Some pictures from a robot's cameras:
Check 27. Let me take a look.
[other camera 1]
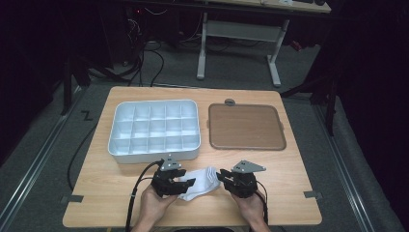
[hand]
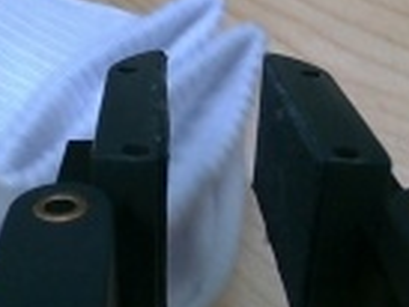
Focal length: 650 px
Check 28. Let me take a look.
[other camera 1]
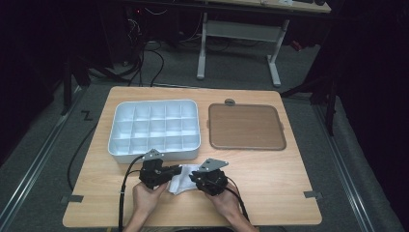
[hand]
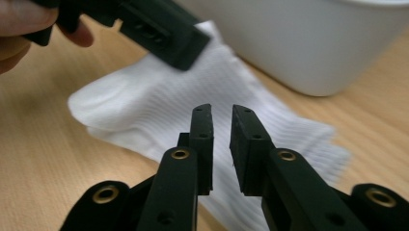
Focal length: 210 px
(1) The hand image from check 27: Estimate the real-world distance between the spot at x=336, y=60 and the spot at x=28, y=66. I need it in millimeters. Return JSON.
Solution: {"answer_mm": 87}
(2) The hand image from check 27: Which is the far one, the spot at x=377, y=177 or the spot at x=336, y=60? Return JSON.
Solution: {"answer": "spot at x=336, y=60"}
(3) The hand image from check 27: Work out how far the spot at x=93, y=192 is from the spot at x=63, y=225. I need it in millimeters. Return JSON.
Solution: {"answer_mm": 7}
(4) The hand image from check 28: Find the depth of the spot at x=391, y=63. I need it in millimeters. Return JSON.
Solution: {"answer_mm": 181}
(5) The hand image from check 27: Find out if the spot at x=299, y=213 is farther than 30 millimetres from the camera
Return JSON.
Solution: {"answer": true}
